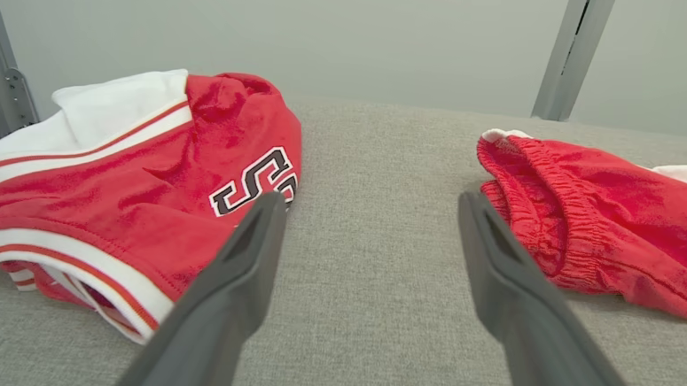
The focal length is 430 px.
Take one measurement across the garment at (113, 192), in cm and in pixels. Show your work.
Physical size ≈ 21.0 cm
Edge pixels: (16, 286), (237, 74)
Size in the image = √((237 - 16)² + (286 - 74)²) = 306 px
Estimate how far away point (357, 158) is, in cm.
36.0
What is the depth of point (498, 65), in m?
0.773
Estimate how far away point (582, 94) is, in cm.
80.3
